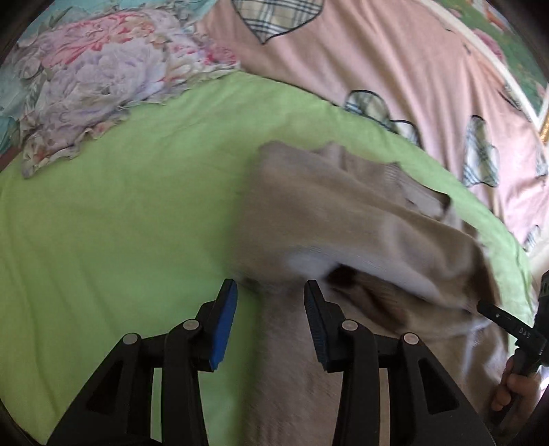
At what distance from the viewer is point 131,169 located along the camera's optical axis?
6.94 inches

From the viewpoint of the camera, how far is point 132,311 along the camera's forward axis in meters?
0.109

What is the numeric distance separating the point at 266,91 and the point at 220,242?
317mm

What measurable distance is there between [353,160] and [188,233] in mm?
233

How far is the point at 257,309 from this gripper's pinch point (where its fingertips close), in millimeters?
21

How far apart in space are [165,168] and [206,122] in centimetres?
10.6

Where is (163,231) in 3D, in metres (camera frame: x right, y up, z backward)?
(-0.083, -0.001, -0.150)

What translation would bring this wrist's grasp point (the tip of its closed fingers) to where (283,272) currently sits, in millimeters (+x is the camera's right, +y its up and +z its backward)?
(8, 7, -2)

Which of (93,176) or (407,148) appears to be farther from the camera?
(407,148)

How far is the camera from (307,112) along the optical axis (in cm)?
32.4

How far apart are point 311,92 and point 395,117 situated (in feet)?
0.639

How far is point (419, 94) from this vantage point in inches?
11.62

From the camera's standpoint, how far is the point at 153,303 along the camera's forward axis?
4.62 inches

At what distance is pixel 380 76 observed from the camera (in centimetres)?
30.0

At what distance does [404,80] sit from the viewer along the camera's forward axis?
0.287m

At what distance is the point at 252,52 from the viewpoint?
1.097 ft

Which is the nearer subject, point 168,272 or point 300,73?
point 168,272

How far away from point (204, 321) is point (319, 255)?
77 mm

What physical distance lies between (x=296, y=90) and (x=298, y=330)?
41.7 centimetres

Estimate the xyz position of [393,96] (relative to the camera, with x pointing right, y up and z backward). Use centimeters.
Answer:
(25.6, 27.9, -32.2)

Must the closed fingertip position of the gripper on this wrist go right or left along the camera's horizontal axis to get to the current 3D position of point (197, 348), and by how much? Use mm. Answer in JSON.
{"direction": "left", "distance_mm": 27}

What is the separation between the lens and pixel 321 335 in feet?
0.251

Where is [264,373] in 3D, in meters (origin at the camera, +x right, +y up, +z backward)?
(-0.004, -0.086, -0.105)

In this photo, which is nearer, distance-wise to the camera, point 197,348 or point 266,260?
point 197,348

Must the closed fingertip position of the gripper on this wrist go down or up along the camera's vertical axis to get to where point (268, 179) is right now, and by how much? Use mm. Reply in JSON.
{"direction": "up", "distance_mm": 76}

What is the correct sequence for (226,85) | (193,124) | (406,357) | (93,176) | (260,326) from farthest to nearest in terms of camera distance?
(226,85) > (193,124) > (93,176) > (260,326) > (406,357)

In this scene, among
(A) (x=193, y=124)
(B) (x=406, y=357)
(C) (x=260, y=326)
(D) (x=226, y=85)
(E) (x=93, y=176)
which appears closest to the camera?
(B) (x=406, y=357)
